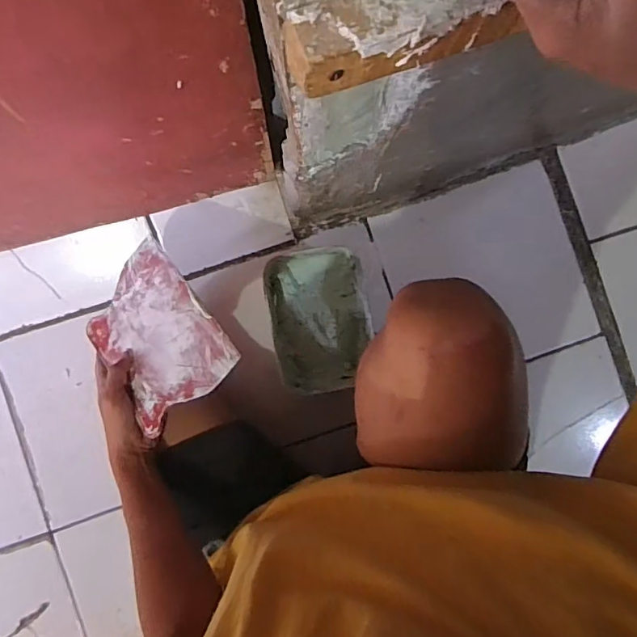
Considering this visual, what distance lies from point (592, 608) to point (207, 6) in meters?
0.40

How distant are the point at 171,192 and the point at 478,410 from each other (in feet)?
1.49

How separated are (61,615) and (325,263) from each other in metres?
0.65

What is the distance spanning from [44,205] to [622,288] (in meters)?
0.80

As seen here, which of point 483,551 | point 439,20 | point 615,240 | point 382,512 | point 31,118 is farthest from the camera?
point 615,240

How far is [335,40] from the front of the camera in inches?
9.12

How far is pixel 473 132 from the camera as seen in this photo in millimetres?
558

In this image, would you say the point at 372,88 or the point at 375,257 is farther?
the point at 375,257

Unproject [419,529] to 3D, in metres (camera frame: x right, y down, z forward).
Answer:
(0.066, 0.137, 0.319)

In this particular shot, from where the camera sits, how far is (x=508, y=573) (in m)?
0.26

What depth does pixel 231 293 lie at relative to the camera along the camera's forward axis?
0.75 metres

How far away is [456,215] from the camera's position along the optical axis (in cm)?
77.8

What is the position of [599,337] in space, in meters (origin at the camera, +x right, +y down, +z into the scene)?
(0.438, 0.030, 0.763)

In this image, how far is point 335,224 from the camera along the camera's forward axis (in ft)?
2.47

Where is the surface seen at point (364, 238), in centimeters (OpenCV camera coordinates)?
(7.2, -12.4, 76.2)

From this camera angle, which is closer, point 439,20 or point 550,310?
point 439,20

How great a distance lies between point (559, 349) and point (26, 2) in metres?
0.78

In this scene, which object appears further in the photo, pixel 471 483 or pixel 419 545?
pixel 471 483

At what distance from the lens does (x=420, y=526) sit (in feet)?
1.05

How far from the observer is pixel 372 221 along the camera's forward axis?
2.515 feet

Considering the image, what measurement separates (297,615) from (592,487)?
193 millimetres

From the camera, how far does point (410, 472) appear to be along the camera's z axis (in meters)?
0.40

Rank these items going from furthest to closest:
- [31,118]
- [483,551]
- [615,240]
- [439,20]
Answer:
1. [615,240]
2. [31,118]
3. [483,551]
4. [439,20]
